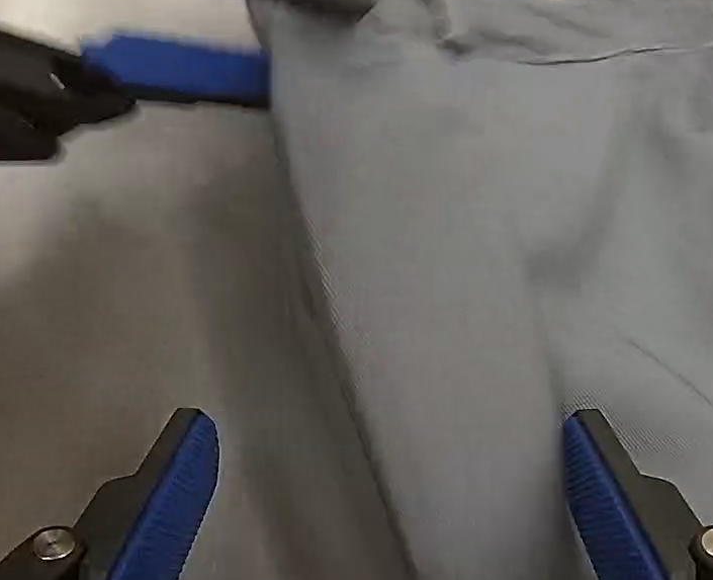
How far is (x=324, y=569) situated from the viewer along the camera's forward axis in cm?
16.2

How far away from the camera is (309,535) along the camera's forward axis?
0.546 ft

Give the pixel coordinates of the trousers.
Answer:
(689, 228)

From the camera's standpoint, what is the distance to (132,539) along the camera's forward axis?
89 mm

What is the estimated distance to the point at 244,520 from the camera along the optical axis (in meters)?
0.168

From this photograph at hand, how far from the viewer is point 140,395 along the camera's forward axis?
0.187 meters

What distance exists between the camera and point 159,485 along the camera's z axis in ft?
0.336

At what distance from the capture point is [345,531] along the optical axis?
0.167 meters
